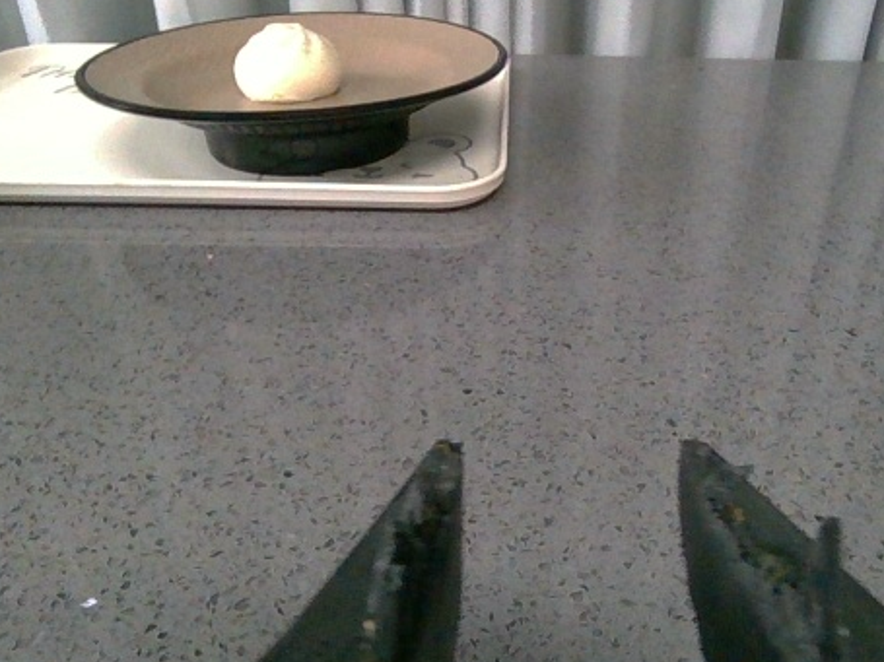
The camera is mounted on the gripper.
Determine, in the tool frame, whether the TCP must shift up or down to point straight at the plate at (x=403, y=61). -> Down.
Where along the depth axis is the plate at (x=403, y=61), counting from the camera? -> Approx. 0.482 meters.
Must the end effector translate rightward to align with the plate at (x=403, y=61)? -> No.
